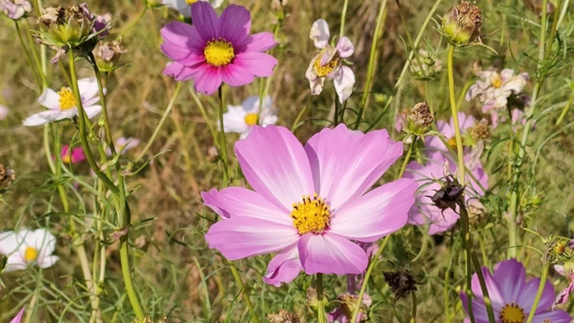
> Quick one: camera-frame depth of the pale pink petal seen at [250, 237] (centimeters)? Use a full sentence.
The pale pink petal seen at [250, 237] appears at a camera distance of 35.2 cm.
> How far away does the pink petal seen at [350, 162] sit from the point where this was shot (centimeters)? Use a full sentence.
The distance between the lens and the pink petal seen at [350, 162] is 37.2 cm.
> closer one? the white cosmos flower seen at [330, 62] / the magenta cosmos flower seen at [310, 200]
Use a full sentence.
In the comparison between the white cosmos flower seen at [330, 62] and the magenta cosmos flower seen at [310, 200], the closer to the camera is the magenta cosmos flower.
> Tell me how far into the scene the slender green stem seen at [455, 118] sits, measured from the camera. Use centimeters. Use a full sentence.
The distance from the camera to the slender green stem seen at [455, 118] is 35.5 cm.
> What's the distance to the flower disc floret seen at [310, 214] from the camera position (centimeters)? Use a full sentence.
The z-distance from the camera to the flower disc floret seen at [310, 214] is 37.0 cm.
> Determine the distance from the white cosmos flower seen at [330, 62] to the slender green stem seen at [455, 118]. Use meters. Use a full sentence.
The real-world distance between the white cosmos flower seen at [330, 62] and the slender green stem seen at [455, 118] is approximately 0.098 m.
